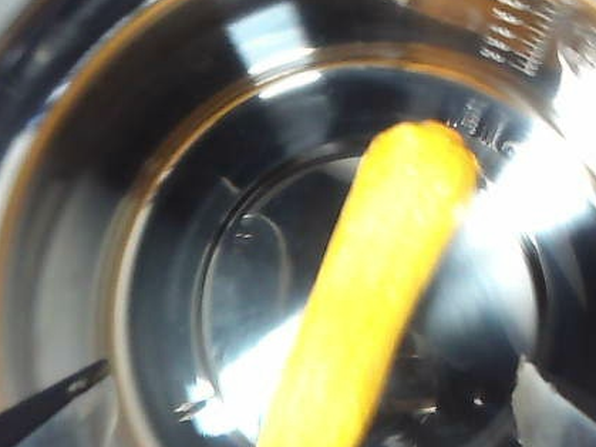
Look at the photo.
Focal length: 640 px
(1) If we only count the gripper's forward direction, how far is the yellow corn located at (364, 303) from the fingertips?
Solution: 6.8 cm
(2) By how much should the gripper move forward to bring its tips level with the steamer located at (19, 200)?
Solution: 6.4 cm
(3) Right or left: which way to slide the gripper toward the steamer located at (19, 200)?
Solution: Left
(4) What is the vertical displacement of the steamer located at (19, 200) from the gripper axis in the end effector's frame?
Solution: Up: 1.9 cm
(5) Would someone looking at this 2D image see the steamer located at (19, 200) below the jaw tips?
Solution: No
